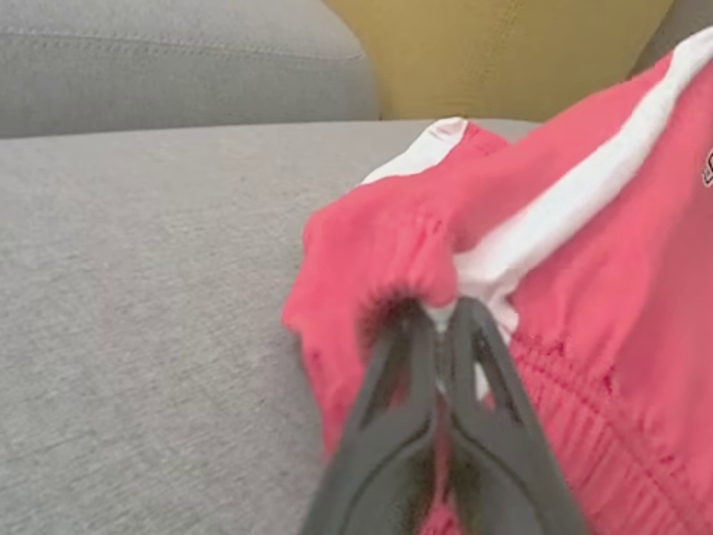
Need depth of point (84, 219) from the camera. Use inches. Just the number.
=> 9.4
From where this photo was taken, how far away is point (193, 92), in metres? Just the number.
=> 0.525
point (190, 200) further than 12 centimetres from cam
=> yes
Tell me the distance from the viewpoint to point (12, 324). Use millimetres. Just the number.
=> 188
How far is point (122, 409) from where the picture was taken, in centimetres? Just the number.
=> 17.5
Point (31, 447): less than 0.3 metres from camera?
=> yes
